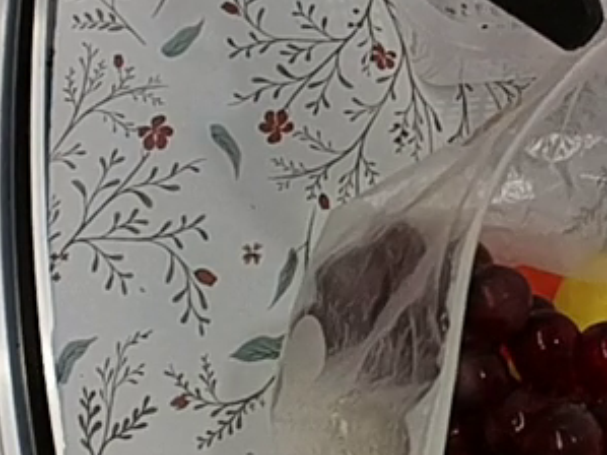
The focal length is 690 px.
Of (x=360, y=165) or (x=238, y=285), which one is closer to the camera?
(x=238, y=285)

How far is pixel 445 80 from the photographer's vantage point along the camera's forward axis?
0.376 metres

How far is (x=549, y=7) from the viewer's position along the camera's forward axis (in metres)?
0.157

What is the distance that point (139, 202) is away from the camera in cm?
34.0

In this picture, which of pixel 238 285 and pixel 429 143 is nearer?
pixel 238 285

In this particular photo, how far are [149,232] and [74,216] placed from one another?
40mm

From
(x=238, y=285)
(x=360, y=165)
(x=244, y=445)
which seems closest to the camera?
(x=244, y=445)

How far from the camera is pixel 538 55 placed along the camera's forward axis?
1.263 ft

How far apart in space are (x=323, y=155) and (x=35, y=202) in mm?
151

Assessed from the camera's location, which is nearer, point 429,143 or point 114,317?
point 114,317

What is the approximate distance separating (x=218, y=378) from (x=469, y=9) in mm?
254

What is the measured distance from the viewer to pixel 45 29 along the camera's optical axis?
14.32 inches

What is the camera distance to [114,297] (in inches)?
12.81

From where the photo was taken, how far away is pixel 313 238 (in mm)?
343

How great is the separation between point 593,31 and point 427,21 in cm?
24.6

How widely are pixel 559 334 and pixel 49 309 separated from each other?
9.41 inches

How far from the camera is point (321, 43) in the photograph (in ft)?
1.233

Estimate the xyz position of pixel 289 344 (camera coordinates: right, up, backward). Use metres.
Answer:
(-0.007, -0.053, -0.313)

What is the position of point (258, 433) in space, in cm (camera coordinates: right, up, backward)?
(-2.2, -9.5, -31.3)

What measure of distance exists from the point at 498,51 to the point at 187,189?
0.195 m

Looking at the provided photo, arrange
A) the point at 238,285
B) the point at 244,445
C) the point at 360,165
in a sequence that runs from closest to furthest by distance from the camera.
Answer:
the point at 244,445 < the point at 238,285 < the point at 360,165

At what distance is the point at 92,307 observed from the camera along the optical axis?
1.060 feet

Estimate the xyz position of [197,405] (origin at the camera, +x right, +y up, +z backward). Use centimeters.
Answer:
(-5.0, -8.2, -31.4)
